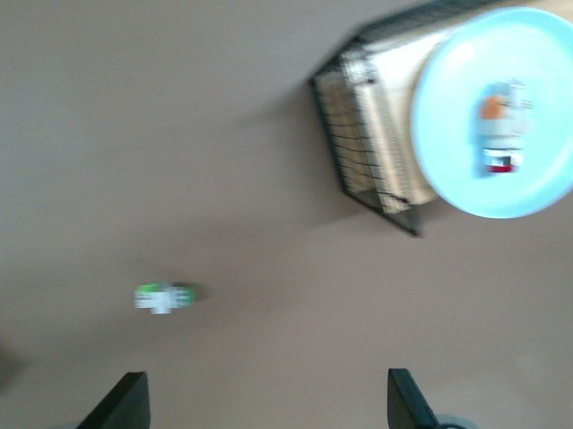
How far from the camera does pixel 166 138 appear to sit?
513 millimetres

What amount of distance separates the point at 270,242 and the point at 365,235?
0.132m

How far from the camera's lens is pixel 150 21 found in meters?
0.485

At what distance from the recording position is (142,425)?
0.471 ft

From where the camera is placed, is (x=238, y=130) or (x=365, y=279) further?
(x=365, y=279)

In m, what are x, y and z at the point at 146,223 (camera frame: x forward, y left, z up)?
(0.532, 0.182, -0.013)

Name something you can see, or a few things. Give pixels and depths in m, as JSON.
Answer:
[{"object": "plate", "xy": [451, 129], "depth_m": 0.372}, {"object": "button", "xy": [502, 129], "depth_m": 0.347}]

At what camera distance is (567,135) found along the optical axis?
1.273ft

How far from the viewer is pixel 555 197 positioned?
1.268ft

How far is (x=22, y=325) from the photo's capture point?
544 mm

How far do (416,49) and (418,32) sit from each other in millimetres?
15

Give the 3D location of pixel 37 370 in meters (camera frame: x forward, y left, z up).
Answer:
(0.558, 0.345, -0.216)

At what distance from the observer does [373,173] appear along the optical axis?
380 millimetres

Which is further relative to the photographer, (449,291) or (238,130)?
(449,291)

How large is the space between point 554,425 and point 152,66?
83.5 centimetres

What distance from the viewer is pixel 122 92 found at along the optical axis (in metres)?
0.498

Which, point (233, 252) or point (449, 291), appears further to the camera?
point (449, 291)

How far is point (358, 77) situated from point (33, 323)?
519 mm
